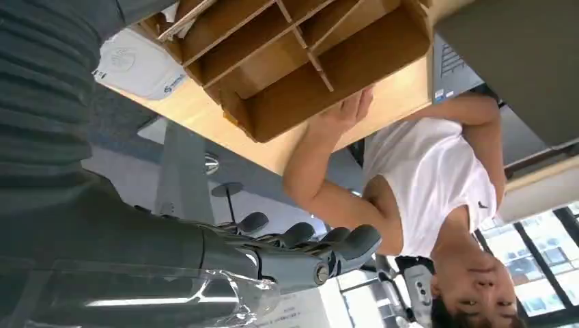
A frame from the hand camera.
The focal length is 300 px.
1. Checking: how far is the surface at column 316, row 187 from the surface at column 255, row 117?
40 cm
2. Let me know the depth of the surface at column 151, row 86.
36 cm
3. depth from camera for the surface at column 431, row 243
82 cm
4. I want to know how far the surface at column 407, row 316 is from the camera.
190 cm
5. Tell me the distance from the viewpoint to the surface at column 255, row 117.
35 cm
6. The surface at column 407, row 316 to the surface at column 431, row 243, how far?
137 cm
7. which of the surface at column 222, row 68 and the surface at column 343, row 193 does the camera see from farther away
the surface at column 343, row 193
8. Give the 3D distance separating the surface at column 343, row 193 and the surface at column 151, row 86.
54 cm
